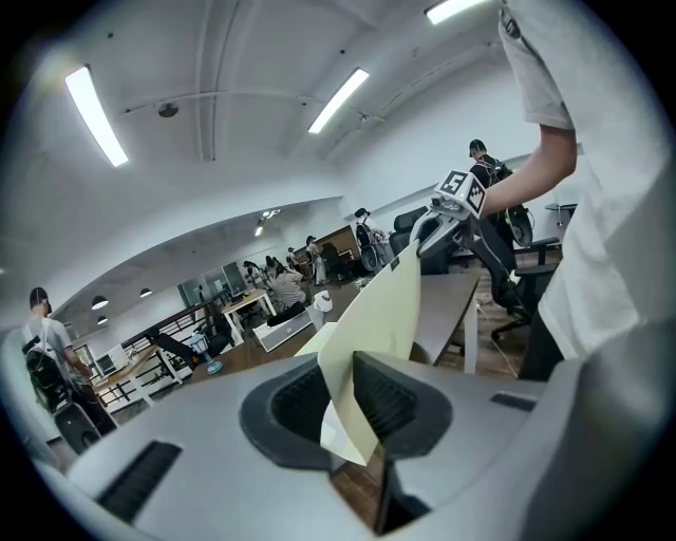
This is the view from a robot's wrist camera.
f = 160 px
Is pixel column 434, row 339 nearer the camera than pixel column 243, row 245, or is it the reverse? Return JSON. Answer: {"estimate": "pixel column 434, row 339"}
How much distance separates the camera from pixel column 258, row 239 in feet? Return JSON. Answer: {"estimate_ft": 16}
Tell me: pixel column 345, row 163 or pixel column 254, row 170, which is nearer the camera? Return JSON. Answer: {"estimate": "pixel column 254, row 170"}
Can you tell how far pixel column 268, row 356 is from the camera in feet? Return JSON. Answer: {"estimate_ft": 2}
